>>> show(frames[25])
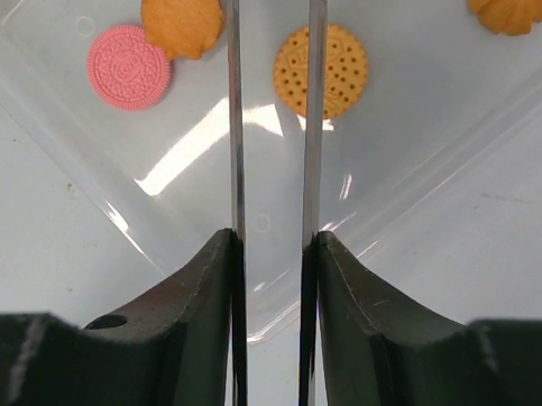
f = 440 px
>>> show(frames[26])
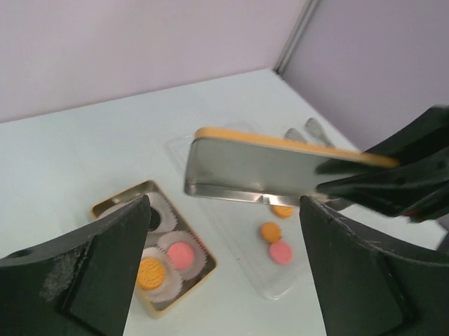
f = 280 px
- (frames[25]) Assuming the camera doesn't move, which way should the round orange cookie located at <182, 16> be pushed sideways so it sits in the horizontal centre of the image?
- right
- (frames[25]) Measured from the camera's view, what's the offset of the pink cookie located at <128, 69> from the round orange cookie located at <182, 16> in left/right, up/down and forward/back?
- left 3.1cm, then down 2.3cm, then forward 1.3cm
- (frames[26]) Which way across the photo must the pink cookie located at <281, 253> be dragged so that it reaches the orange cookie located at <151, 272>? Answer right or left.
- left
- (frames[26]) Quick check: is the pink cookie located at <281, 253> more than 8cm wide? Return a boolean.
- false
